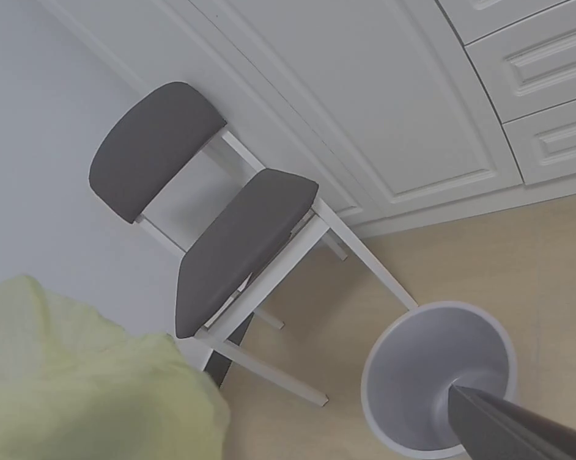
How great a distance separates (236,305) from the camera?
0.574 m

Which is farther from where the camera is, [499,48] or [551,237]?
[551,237]

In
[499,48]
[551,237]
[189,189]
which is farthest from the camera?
[189,189]

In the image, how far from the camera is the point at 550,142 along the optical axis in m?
0.529

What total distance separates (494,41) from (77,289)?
123.6 cm

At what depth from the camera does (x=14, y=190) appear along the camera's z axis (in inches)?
31.53

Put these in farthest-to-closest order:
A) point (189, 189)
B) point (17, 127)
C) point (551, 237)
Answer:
point (189, 189) → point (17, 127) → point (551, 237)

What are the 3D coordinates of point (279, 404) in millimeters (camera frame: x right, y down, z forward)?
(-27, 507, 849)

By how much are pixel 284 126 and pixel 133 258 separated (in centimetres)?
66.7

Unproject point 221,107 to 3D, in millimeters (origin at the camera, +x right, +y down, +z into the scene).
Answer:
(-181, -335, 826)

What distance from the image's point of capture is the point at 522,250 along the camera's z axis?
627mm

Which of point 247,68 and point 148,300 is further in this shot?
point 148,300

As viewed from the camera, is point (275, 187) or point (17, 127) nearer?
point (275, 187)

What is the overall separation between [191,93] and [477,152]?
0.717 meters

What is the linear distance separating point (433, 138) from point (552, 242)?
360 millimetres

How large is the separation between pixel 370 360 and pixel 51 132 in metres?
1.138

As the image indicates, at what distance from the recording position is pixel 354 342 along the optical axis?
817 millimetres

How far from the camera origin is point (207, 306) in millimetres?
546

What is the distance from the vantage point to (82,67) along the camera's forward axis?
37.92 inches

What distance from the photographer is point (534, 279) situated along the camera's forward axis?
1.861 ft

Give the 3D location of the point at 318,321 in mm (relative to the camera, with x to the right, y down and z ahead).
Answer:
(95, 287, 971)

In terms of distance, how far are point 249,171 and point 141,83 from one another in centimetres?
43.3

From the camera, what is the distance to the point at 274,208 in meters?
0.607
